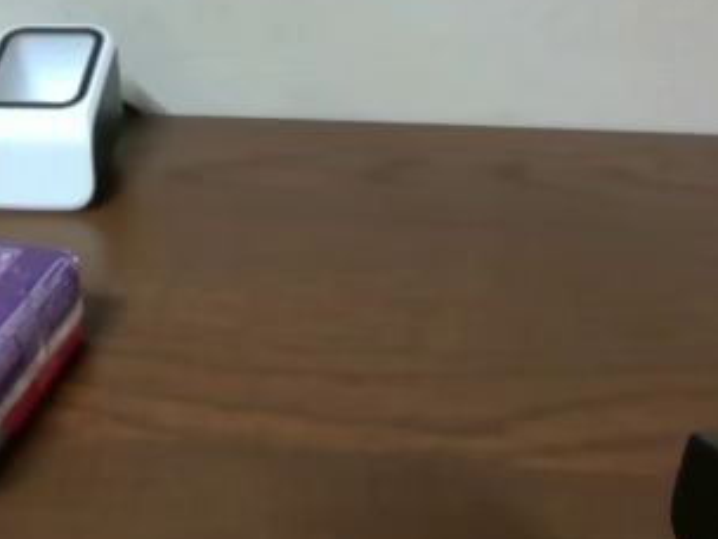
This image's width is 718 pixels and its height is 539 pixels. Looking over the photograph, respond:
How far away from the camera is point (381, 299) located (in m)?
0.411

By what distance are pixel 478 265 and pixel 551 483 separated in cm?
15.4

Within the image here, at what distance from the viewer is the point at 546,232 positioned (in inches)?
18.73

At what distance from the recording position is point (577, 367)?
37.4cm

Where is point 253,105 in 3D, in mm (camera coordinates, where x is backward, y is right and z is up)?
(-600, -84, 130)

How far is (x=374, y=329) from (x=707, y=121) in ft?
1.197

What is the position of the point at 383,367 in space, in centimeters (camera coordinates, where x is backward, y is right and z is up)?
(-36.6, 1.1, -4.6)

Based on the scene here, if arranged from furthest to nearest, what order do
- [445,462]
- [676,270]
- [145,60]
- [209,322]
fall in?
1. [145,60]
2. [676,270]
3. [209,322]
4. [445,462]

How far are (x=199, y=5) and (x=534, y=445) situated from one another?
0.400 meters

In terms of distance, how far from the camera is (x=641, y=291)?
430mm

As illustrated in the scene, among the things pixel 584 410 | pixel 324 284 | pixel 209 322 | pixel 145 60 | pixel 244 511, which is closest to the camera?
pixel 244 511

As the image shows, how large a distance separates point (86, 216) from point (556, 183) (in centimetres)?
31.0

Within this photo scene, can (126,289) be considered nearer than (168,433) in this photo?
No

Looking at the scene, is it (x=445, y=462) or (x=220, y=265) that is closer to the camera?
(x=445, y=462)

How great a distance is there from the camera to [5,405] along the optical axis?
29.1 cm

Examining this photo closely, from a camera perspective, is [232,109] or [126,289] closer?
[126,289]

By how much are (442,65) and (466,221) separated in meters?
0.157

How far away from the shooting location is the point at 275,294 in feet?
1.345

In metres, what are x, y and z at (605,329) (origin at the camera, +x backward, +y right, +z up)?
(-0.400, 0.122, -0.030)

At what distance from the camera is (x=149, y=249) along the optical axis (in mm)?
439

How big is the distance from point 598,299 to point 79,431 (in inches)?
10.66

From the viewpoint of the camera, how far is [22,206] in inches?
18.24

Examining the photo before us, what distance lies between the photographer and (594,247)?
465 mm
